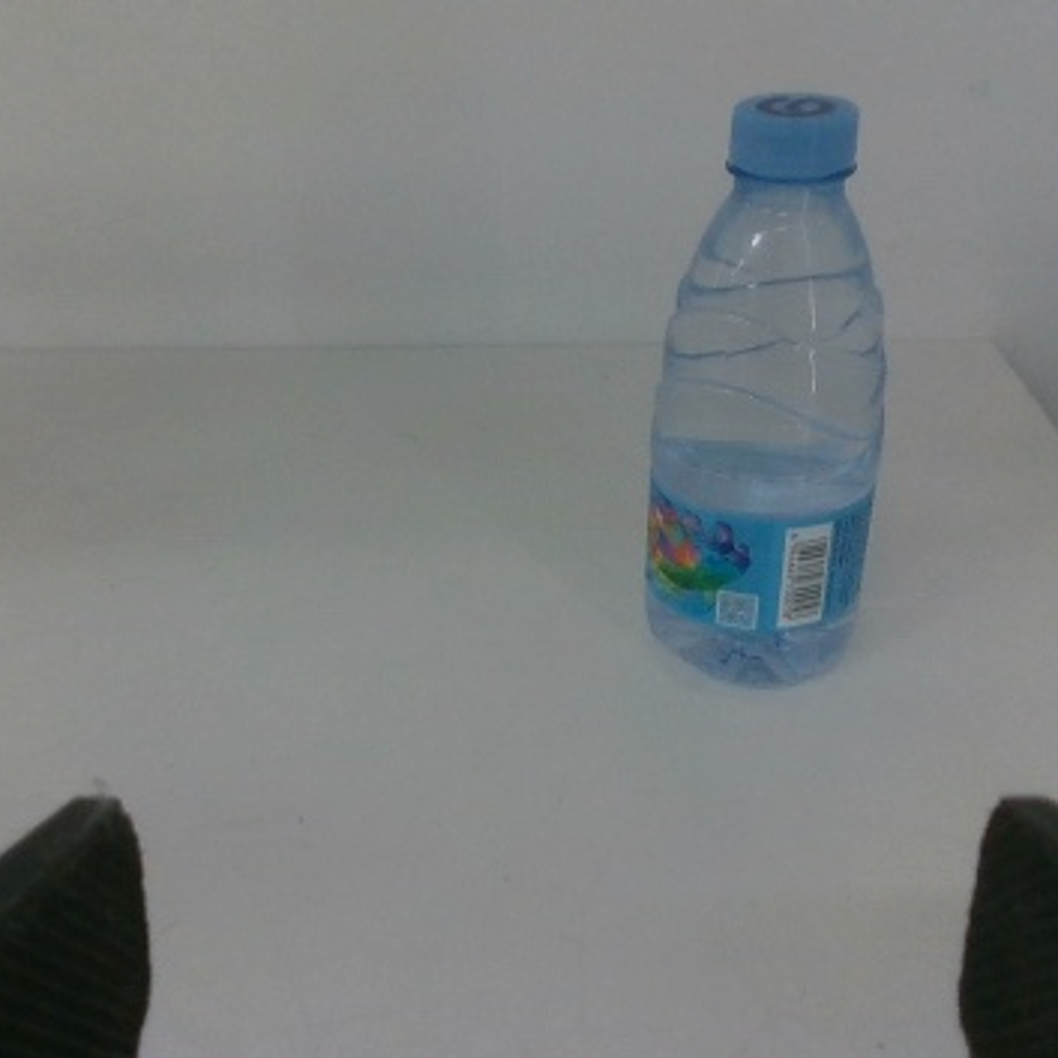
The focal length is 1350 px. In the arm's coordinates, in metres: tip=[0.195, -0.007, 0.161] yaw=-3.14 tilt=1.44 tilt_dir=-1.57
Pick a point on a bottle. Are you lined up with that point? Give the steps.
Bottle: at (768, 409)
Going straight down, the gripper lands: below the picture
Gap right in the picture ≈ 0.067 m
Gap up in the picture ≈ 0.244 m
Picture right, in the arm's axes = (cos(yaw), sin(yaw)) = (cos(-3.14), sin(-3.14)) = (-1.000, -0.002)
Picture up, in the arm's axes = (-sin(yaw), cos(yaw)) = (0.002, -1.000)
Move = gap right × picture right + gap up × picture up = 0.067 × (-1.000, -0.002) + 0.244 × (0.002, -1.000) = (-0.067, -0.244) m
New position = tip + move = (0.195, -0.007) + (-0.067, -0.244) = (0.128, -0.251) m
Length of the move = √((-0.067)² + (-0.244)²) = 0.253 m
Lined up (within 0.02 m)? 0.253 ≥ 0.02, so no
